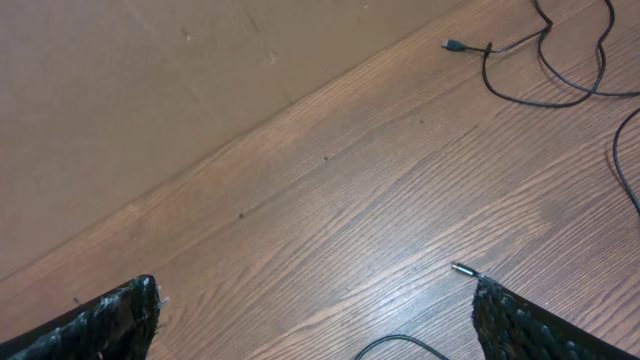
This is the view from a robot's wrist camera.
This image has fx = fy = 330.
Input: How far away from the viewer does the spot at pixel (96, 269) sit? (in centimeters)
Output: 60.2
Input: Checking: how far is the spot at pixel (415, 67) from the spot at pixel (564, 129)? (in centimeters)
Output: 27.5
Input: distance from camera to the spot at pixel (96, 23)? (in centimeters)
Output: 41.5
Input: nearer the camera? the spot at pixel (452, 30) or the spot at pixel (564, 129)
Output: spot at pixel (564, 129)
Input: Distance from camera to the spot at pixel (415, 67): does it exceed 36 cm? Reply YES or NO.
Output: YES
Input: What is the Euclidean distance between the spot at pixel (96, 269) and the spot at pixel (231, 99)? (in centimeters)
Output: 40.6
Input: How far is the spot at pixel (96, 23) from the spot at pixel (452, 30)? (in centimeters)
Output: 61.5
